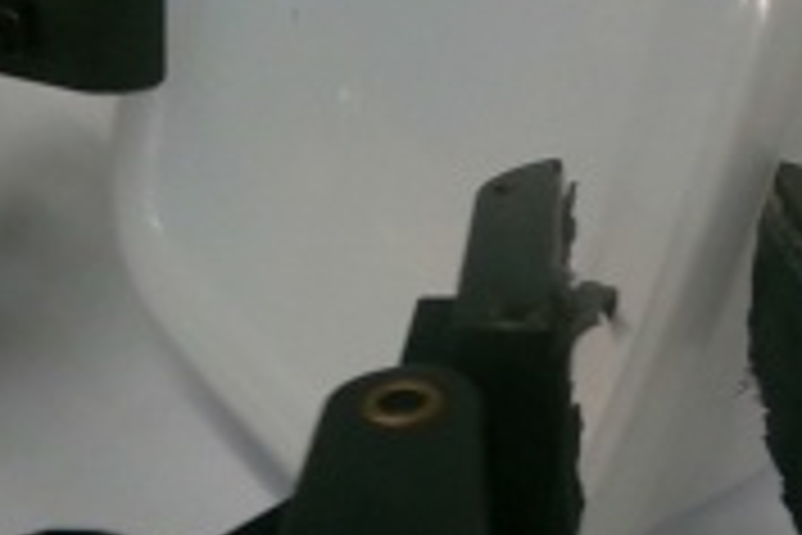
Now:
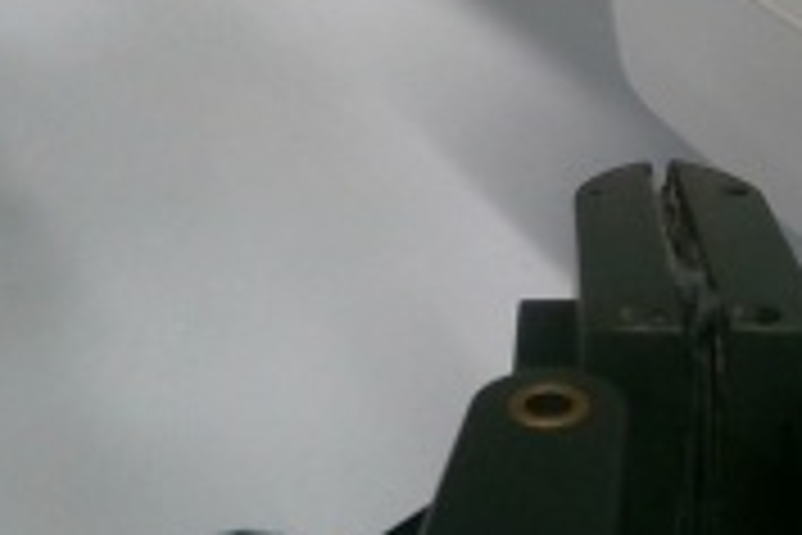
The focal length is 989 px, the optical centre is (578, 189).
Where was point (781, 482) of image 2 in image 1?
on the gripper
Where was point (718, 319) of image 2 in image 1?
on the gripper
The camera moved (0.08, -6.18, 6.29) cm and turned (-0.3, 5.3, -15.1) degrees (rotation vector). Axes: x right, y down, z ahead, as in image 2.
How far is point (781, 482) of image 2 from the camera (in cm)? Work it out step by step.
Same point in image 1: it moves with the camera, so can't triangulate
Depth ~ 7.9 cm
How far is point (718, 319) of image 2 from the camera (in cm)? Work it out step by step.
Same point in image 1: it moves with the camera, so can't triangulate
Depth ~ 8.0 cm
